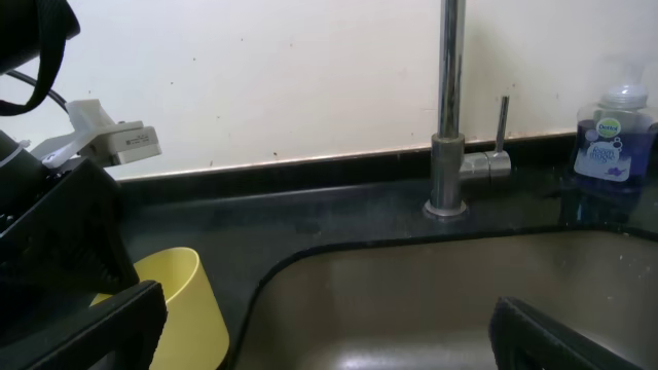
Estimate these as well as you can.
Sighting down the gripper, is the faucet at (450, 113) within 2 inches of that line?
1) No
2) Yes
1
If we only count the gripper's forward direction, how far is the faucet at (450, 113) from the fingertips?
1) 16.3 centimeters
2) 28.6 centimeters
2
